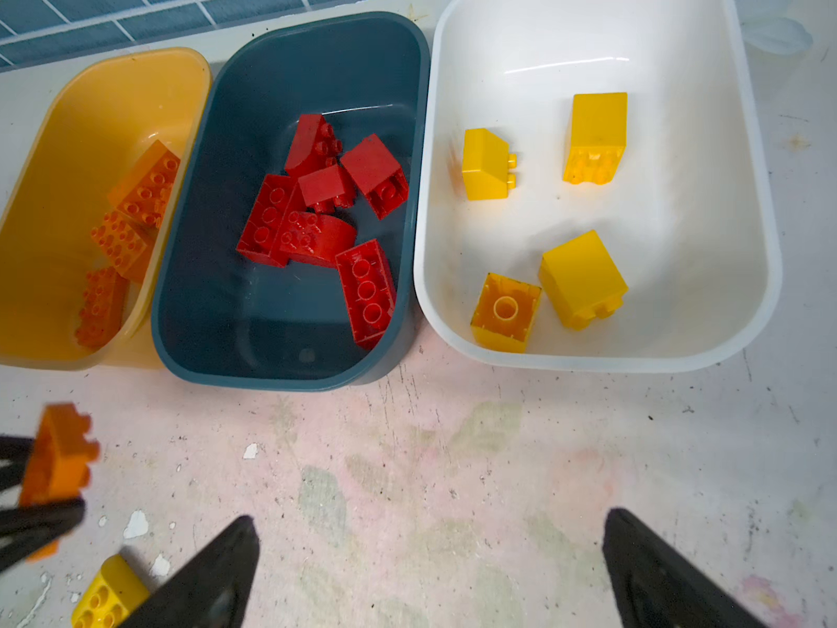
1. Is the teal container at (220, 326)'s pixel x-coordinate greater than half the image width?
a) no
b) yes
a
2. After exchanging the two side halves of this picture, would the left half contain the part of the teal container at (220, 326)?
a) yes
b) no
b
